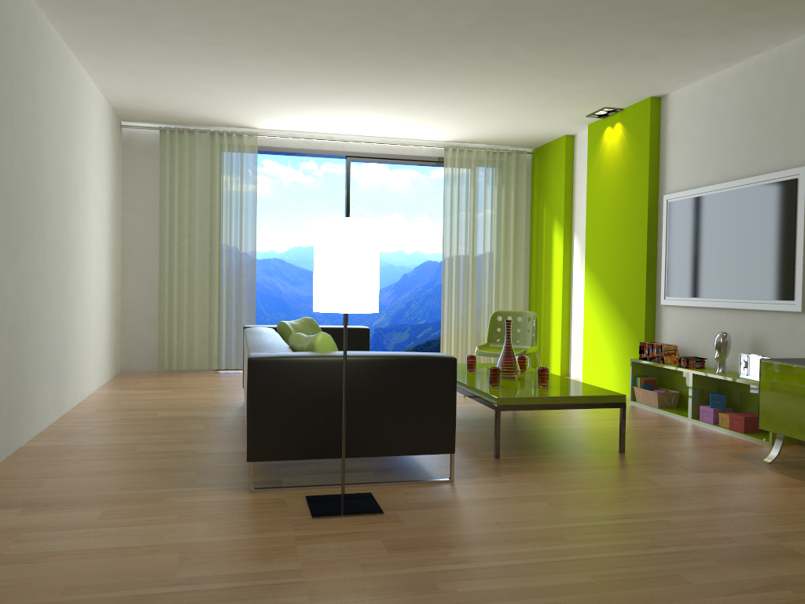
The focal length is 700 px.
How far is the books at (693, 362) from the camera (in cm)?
533.1
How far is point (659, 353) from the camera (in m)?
5.654
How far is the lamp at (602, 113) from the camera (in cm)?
659.2
